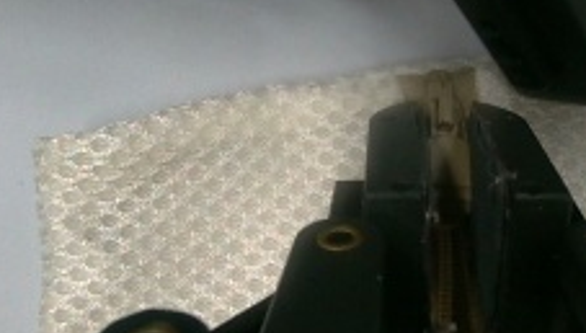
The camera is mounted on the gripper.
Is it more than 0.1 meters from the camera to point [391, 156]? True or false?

false

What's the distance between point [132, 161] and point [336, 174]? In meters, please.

approx. 0.042 meters

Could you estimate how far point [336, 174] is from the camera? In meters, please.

approx. 0.113 meters

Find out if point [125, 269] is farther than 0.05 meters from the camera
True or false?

true

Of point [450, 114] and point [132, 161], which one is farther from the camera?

point [132, 161]

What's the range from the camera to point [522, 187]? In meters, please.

approx. 0.066 meters

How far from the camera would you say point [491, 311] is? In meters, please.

approx. 0.073 meters

